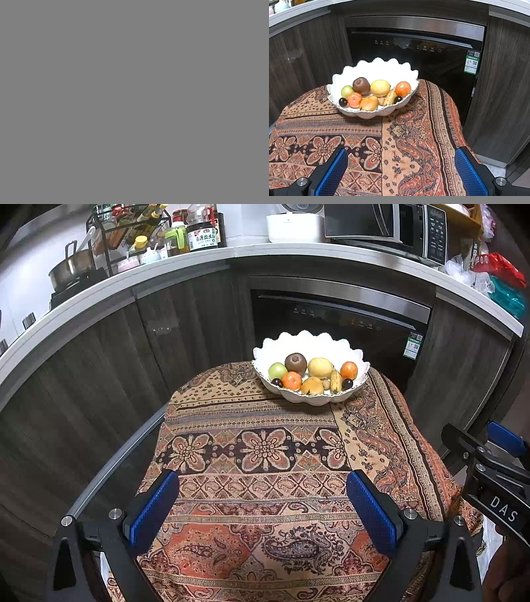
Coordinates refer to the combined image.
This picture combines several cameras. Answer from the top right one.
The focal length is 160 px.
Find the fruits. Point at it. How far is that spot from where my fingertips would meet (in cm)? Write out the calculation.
Where the fingertips would meet: pixel (401, 148), depth ≈ 12.9 cm
Fruits: pixel (377, 93), depth ≈ 48.0 cm
Forward = object depth - fingertip depth = 48.0 - 12.9 = 35.1 cm
Right of the fingertips ≈ -7.2 cm
Down from the fingertips ≈ -7.0 cm
Distance = √(forward² + right² + down²) = √(35.1² + (-7.2)² + (-7.0)²) = 36.5 cm
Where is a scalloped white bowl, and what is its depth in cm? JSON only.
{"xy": [372, 71], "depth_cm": 57.3}
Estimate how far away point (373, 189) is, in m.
0.291
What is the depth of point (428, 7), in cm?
45.0
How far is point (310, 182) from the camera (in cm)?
7.1
